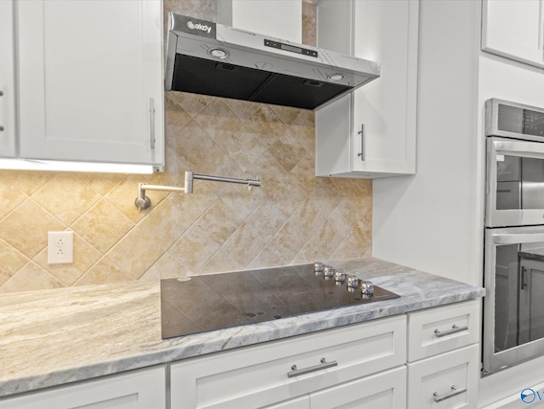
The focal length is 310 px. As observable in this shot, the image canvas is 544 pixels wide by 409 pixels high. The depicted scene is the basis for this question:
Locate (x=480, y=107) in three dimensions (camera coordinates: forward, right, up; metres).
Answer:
(1.25, 0.85, 0.39)

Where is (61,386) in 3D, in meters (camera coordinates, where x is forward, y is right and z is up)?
(0.69, -0.47, -0.41)

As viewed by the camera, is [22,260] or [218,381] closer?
[218,381]

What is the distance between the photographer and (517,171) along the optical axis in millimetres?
1300

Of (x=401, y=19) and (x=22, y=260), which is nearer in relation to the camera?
(x=22, y=260)

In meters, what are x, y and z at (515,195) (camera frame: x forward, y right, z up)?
(1.30, 1.04, 0.04)

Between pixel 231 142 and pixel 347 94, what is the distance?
0.58m

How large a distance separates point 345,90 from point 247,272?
37.1 inches

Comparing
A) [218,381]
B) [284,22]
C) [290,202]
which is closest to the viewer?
[218,381]

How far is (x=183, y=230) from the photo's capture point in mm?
1392

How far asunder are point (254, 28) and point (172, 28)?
0.44 m

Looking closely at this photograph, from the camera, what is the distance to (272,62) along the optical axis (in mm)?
1061

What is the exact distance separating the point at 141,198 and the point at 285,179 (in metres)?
0.70

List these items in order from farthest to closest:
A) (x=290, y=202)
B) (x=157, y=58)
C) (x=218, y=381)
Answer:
(x=290, y=202)
(x=157, y=58)
(x=218, y=381)

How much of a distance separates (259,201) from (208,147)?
14.2 inches

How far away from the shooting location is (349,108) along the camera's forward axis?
1.38 metres

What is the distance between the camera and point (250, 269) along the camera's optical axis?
152 centimetres

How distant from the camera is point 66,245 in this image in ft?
3.93

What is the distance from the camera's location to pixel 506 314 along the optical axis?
1.31 m

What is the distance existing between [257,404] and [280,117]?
1240mm

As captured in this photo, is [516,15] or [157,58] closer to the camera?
[157,58]

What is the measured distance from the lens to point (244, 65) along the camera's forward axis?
1079mm

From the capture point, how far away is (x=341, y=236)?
174cm
